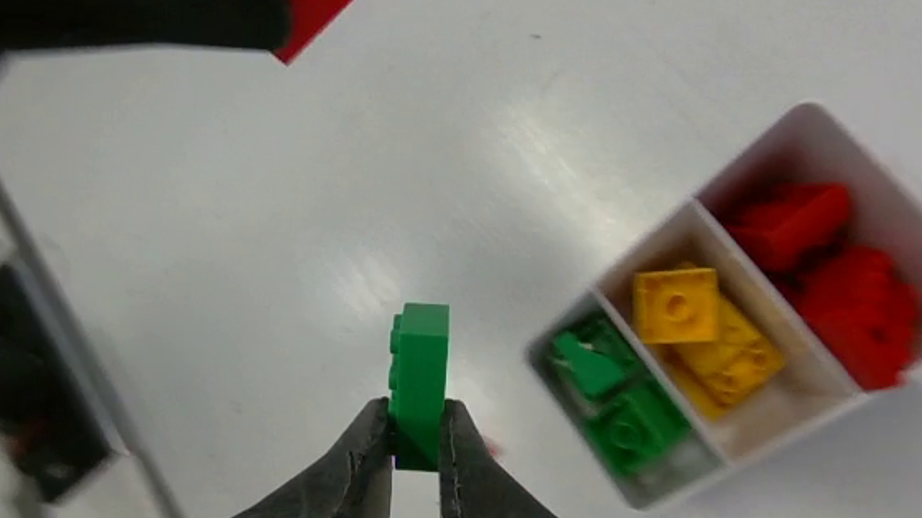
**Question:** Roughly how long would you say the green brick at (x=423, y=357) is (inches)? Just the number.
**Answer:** 1.4

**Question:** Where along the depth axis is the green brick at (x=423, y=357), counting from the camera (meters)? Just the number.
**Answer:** 0.129

